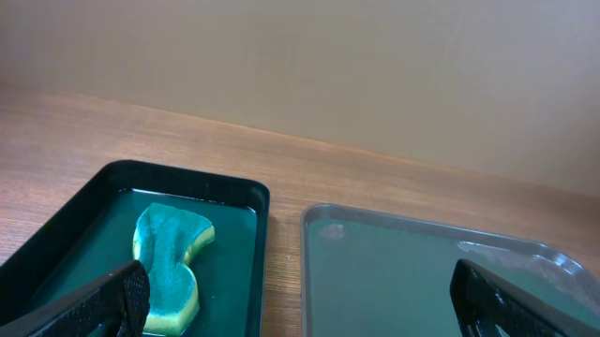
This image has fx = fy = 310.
gripper tip distance to the sponge at 173,233	0.221 meters
